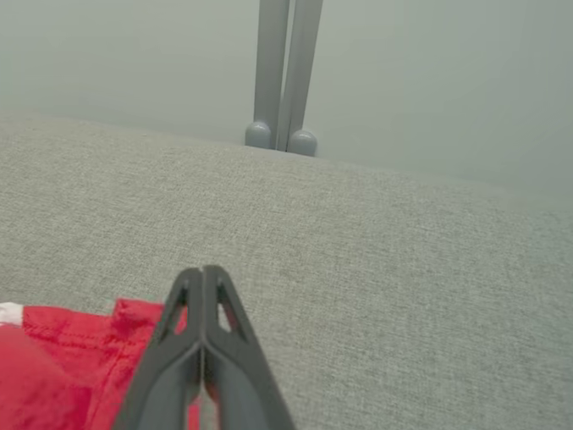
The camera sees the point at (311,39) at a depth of fifty-seven centimetres.
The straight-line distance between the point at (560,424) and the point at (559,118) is forty-nine centimetres.
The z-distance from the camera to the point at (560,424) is nineteen centimetres.
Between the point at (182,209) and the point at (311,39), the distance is thirty-nine centimetres.
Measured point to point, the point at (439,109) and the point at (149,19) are forty-one centimetres apart.
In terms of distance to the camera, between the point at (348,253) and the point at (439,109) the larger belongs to the point at (439,109).
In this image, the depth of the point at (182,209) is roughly twenty-seven centimetres.
